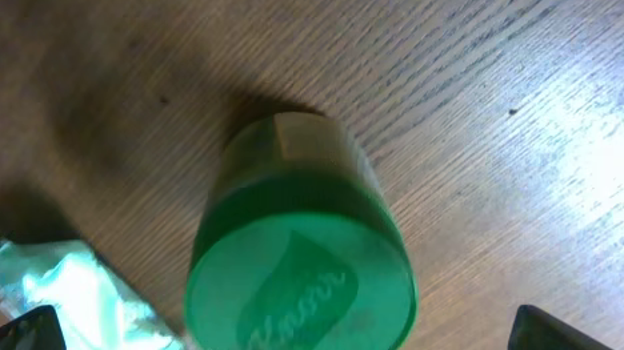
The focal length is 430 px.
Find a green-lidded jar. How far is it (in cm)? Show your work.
Position in the image: (300, 305)
Opposite edges: (186, 301), (390, 212)
Size in the image = √((390 − 186)² + (301 − 212)²) = 223 px
True size ≈ 6.3 cm
Depth = focal length × true size / size in the image = 430 × 6.3 / 223 = 12.1 cm
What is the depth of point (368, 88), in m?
0.18
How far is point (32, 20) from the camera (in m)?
0.17
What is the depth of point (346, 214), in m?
0.11
